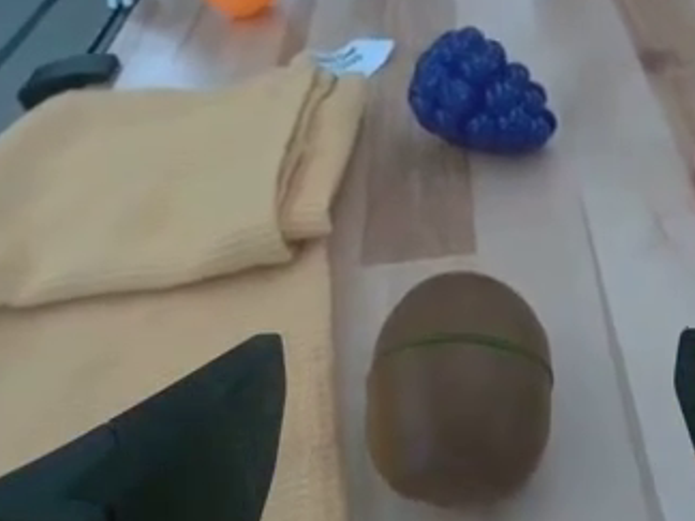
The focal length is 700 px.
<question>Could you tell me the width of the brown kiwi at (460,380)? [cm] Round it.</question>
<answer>5</answer>
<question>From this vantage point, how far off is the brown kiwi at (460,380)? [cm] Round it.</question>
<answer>18</answer>
